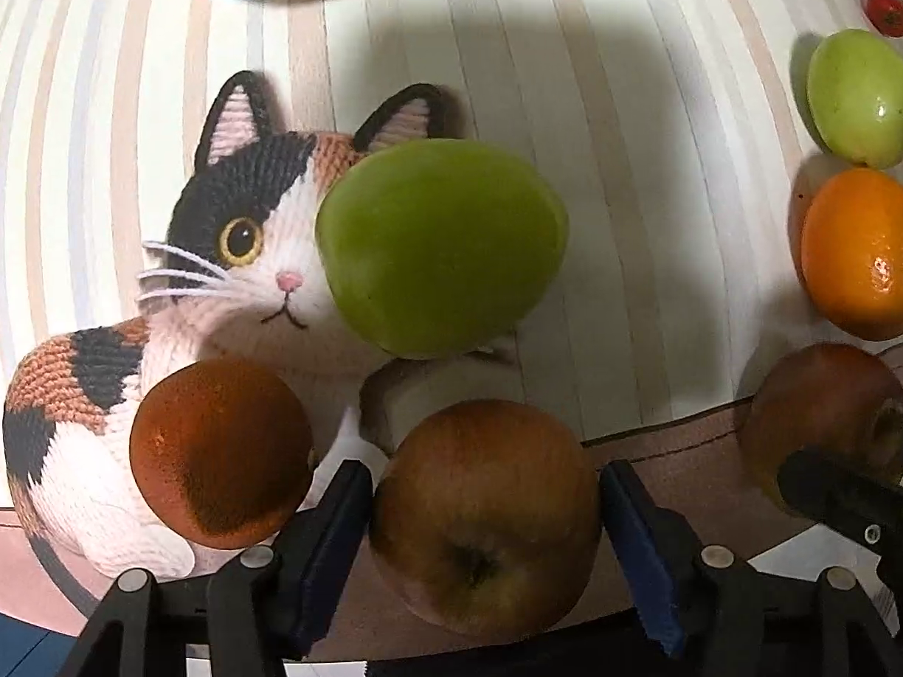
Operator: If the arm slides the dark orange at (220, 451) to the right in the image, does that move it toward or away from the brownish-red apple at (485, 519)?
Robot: Toward.
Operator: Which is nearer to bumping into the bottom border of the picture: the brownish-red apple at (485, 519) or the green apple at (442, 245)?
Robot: The brownish-red apple.
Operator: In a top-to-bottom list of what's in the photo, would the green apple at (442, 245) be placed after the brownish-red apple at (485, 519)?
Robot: No.
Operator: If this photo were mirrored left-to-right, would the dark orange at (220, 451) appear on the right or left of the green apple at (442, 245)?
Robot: Right.
